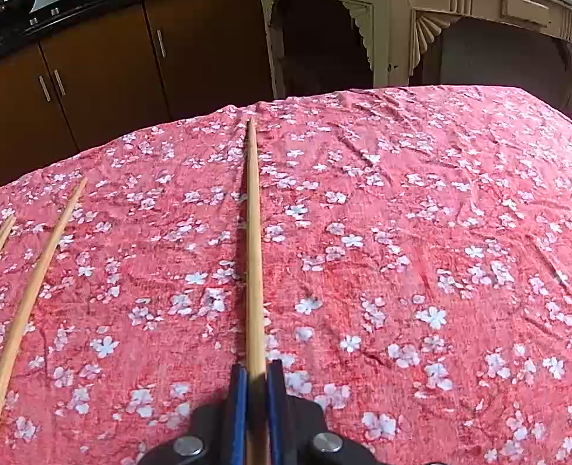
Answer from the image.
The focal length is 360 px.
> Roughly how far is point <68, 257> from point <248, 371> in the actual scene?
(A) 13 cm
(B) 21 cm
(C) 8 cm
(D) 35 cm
A
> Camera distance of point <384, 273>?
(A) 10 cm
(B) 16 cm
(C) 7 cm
B
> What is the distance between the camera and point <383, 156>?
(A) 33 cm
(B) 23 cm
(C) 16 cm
B
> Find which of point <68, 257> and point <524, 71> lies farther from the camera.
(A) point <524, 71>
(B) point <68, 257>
A
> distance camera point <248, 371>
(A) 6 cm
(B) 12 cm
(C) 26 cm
B
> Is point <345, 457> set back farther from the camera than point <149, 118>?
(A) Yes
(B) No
B
